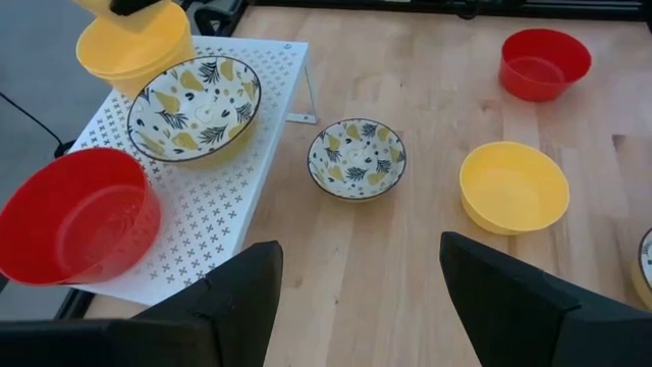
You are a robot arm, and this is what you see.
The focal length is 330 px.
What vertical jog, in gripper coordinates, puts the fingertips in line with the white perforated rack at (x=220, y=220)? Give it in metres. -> down by 0.070
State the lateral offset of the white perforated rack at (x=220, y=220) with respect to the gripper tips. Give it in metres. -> left by 0.105
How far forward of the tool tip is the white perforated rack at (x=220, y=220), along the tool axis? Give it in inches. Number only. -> 6.4
